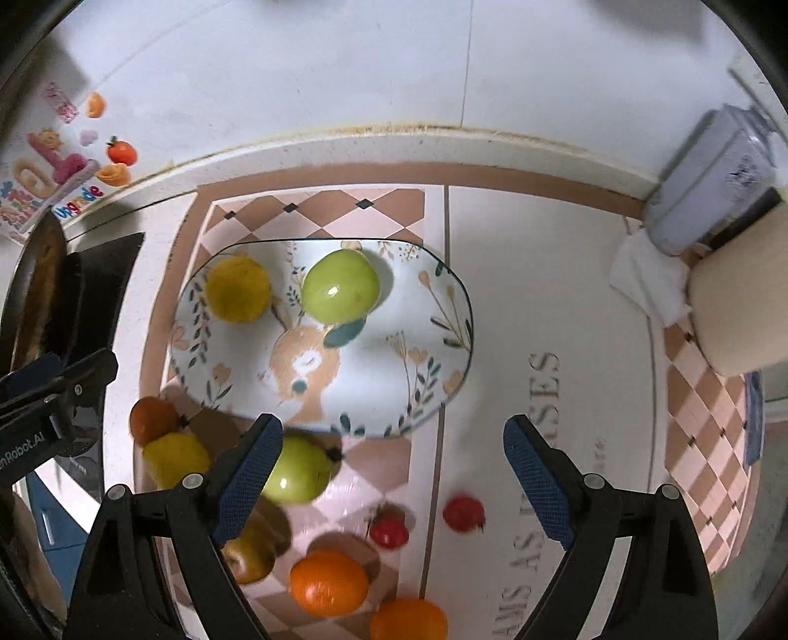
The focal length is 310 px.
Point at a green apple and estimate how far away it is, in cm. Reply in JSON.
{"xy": [340, 290], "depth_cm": 20.9}
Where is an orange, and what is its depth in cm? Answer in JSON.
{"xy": [329, 585], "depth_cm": 16.2}
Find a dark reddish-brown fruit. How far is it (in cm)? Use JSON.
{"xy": [463, 514], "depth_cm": 19.0}
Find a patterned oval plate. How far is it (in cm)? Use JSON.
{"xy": [373, 376], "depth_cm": 23.8}
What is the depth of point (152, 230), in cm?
32.1
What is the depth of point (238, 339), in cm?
25.6
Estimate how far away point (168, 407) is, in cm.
23.0
